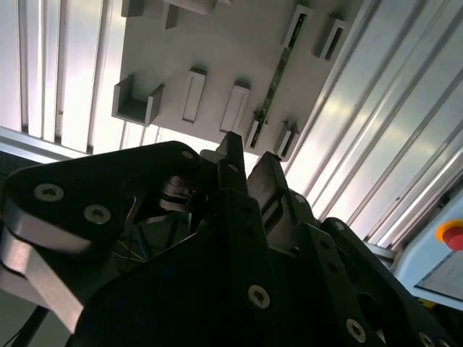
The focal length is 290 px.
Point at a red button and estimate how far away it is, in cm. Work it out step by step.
Location: (452, 236)
Edge pixels: (452, 227), (452, 249)
Size in pixels = 249 − 227 = 22 px
Real size ≈ 2.7 cm
Depth = focal length × real size ÷ size in pixels = 290 × 2.7 ÷ 22 = 35.6 cm
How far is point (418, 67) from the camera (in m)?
0.290
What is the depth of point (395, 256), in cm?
42.7
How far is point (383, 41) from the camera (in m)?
0.279
